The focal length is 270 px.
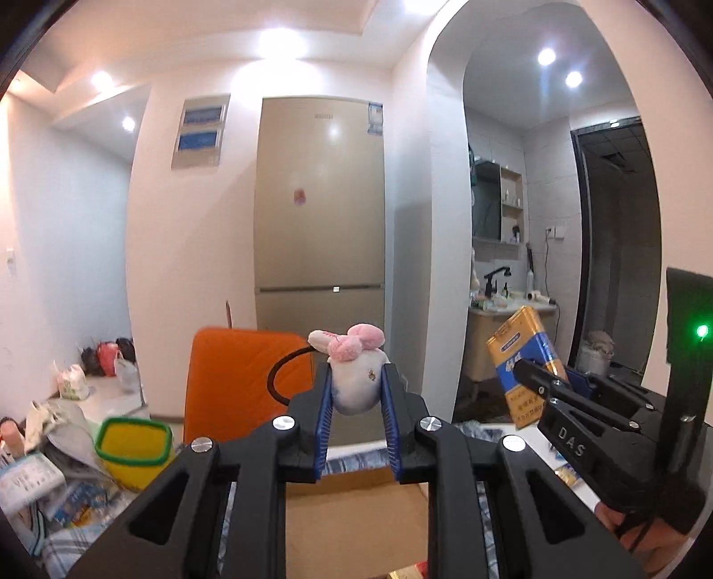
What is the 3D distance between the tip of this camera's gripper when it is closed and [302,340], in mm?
522

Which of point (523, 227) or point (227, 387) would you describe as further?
point (523, 227)

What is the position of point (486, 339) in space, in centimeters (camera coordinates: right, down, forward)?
(71.4, 21.4, 137.7)

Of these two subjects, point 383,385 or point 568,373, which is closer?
point 383,385

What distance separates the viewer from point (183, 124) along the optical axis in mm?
1169

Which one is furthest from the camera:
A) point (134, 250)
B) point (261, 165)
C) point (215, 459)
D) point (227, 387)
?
point (134, 250)

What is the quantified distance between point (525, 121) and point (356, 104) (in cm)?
168.2

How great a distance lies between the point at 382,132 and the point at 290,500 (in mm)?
1243

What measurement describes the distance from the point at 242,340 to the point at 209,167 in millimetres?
1225

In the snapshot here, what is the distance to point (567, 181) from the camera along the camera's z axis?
1.44 m

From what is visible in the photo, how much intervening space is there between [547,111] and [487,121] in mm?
539

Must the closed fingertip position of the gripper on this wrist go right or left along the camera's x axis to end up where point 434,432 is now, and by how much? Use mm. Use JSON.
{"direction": "right", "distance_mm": 22}

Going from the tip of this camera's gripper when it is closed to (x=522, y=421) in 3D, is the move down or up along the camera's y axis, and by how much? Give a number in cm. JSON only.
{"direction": "down", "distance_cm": 5.4}

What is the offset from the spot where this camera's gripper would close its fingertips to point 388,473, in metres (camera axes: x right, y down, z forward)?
(0.050, 0.238, 0.238)

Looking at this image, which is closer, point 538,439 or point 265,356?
point 538,439

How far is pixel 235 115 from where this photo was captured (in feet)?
4.12

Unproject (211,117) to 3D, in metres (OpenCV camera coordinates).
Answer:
(-0.879, -1.113, 1.212)

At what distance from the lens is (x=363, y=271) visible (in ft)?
3.54

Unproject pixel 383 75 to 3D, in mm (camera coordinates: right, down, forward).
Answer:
(183, -1575, 1429)

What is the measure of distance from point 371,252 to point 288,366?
2.030 feet

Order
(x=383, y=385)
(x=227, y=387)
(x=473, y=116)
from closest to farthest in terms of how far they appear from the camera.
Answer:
(x=383, y=385), (x=227, y=387), (x=473, y=116)

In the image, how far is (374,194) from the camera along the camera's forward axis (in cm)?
104.4

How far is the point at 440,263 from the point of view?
1250 millimetres

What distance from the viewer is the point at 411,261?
144.4cm

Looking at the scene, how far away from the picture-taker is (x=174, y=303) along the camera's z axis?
1.36 meters

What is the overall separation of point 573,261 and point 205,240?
2.41 meters

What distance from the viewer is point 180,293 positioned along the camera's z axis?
1357 millimetres
